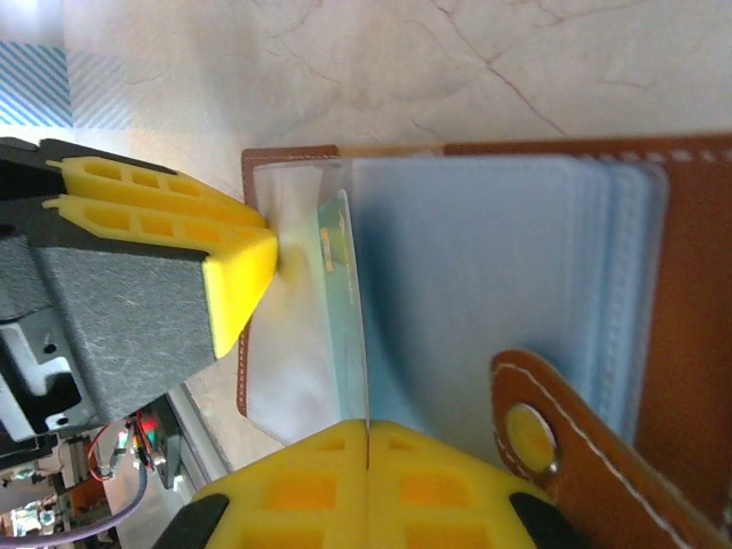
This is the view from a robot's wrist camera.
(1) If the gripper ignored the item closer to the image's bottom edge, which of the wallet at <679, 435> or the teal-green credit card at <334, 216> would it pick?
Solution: the teal-green credit card
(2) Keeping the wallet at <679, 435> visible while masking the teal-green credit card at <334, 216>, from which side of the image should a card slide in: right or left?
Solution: left
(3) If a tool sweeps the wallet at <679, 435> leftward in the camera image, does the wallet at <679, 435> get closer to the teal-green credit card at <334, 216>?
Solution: yes
